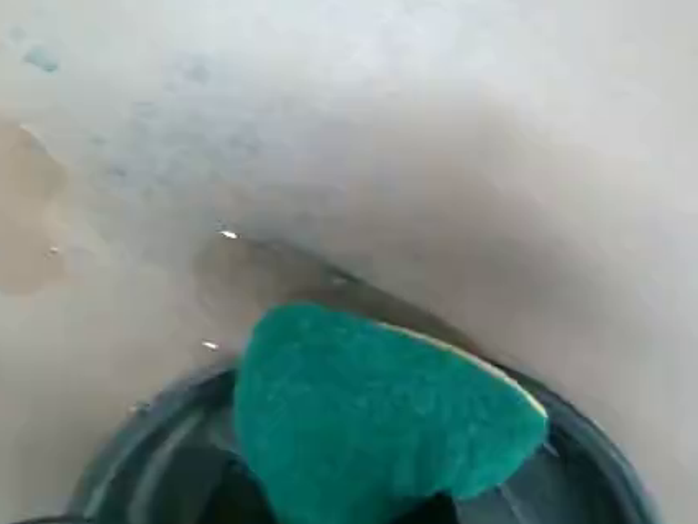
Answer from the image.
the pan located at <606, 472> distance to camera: 16 centimetres
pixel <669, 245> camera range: 16 centimetres
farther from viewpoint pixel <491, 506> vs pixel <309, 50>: pixel <491, 506>
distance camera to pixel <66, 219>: 17 centimetres
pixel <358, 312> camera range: 17 centimetres
